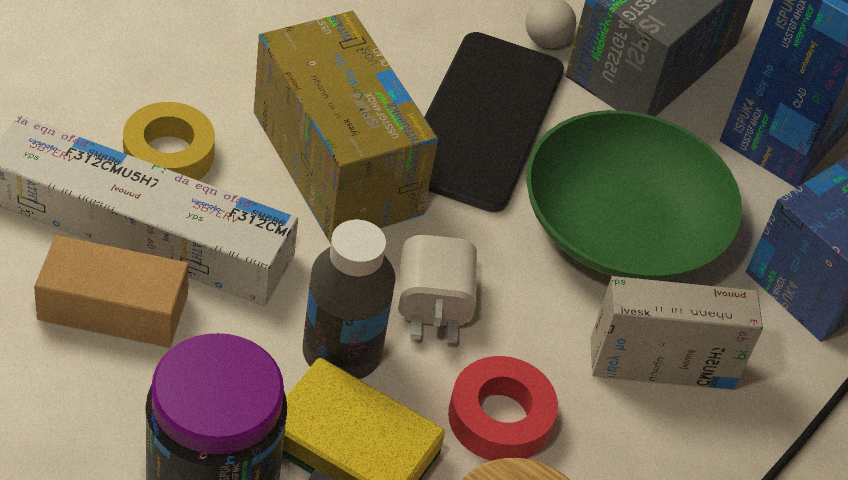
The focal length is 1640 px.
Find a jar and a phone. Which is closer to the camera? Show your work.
Jar: pixel (215, 412), depth ~ 82.0 cm
Phone: pixel (488, 118), depth ~ 110.8 cm
Comparison: 82.0 < 110.8
Answer: jar
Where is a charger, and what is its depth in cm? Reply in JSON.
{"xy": [437, 283], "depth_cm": 97.7}
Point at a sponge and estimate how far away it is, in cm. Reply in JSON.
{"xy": [355, 429], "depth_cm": 91.5}
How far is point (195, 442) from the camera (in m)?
0.814
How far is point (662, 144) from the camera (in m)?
1.094
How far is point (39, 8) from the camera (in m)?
1.132
